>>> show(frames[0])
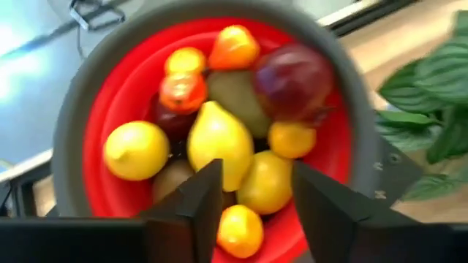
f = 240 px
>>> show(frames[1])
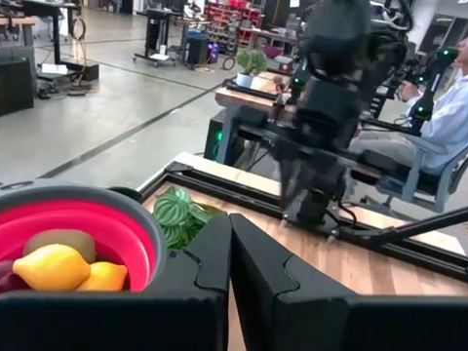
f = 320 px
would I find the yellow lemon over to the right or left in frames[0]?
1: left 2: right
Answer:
1
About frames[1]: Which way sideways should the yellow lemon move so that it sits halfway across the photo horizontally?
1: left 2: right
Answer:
2
